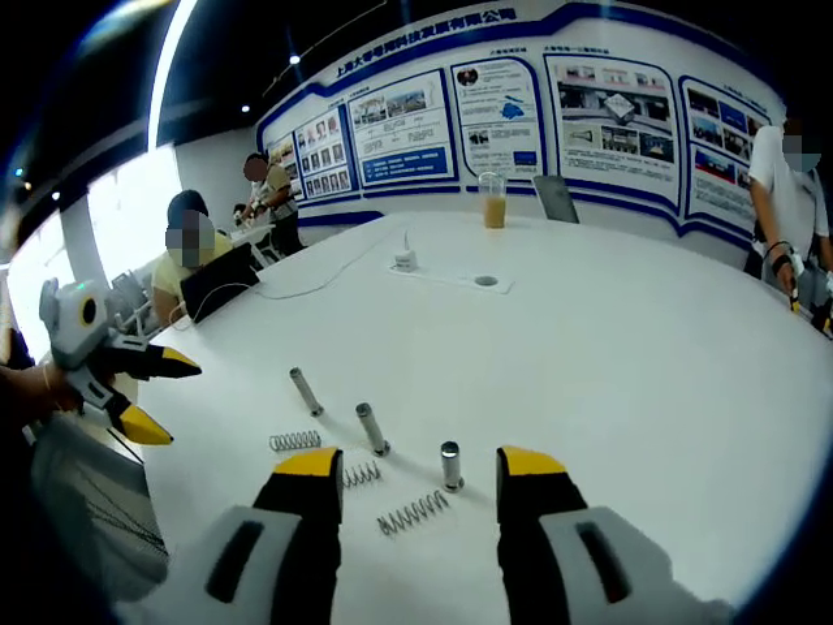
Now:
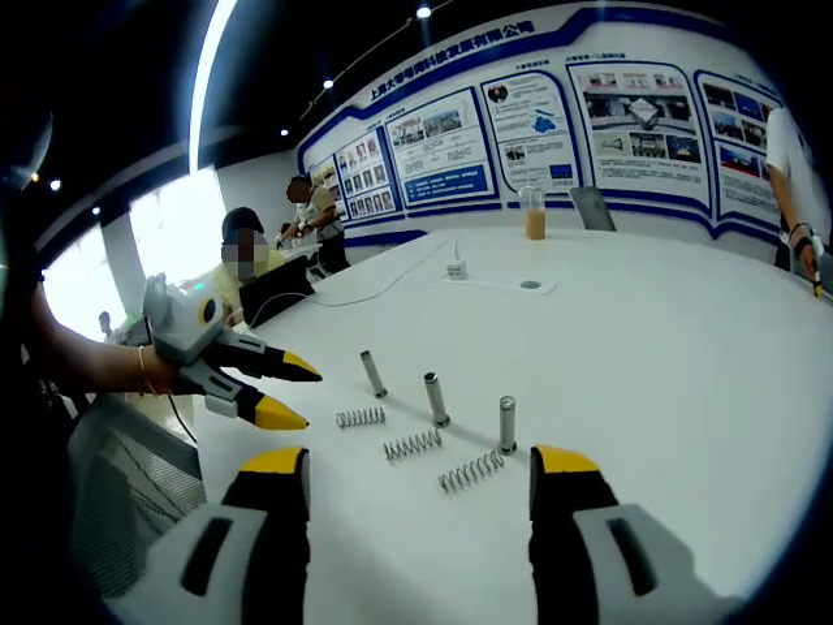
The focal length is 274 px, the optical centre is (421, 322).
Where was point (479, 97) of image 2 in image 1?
[448, 79]
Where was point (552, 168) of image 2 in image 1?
[516, 154]
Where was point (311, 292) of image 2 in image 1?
[255, 281]
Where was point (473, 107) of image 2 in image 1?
[440, 89]
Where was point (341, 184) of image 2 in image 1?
[299, 162]
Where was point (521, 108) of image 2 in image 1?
[490, 93]
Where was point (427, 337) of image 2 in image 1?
[369, 342]
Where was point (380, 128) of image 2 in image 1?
[342, 106]
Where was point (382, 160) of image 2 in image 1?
[341, 139]
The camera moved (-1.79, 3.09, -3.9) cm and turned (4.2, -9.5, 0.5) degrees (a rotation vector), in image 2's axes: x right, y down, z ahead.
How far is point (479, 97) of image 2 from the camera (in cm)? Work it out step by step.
Same point in image 1: (448, 79)
Lens distortion: too large to triangulate
Estimated depth ≈ 168.7 cm
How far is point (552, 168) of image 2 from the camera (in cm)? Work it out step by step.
Same point in image 1: (516, 154)
Lens distortion: too large to triangulate
Estimated depth ≈ 168.1 cm
